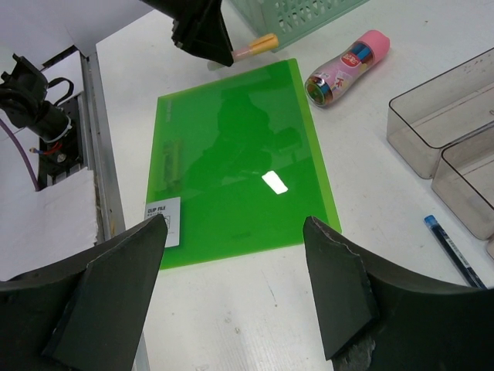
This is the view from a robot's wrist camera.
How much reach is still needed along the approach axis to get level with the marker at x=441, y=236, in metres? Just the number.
0.069

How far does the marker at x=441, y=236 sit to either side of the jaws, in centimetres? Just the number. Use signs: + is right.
+19.5

